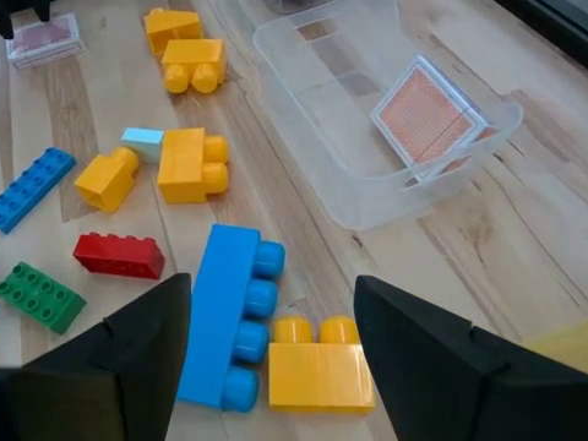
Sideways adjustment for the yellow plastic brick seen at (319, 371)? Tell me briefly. 0.041 metres to the right, more or less.
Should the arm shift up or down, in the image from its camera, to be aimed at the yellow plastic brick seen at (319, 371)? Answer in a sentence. It's down.
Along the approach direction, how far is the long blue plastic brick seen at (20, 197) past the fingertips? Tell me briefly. Close to 0.261 metres.
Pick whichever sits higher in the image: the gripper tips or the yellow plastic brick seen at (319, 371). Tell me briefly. In the image, the gripper tips appear higher than the yellow plastic brick seen at (319, 371).
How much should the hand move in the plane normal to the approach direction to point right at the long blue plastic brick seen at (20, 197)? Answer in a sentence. You'd move 0.214 metres to the left and 0.054 metres down.
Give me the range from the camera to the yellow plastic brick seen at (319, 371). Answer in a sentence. That's 0.248 metres.
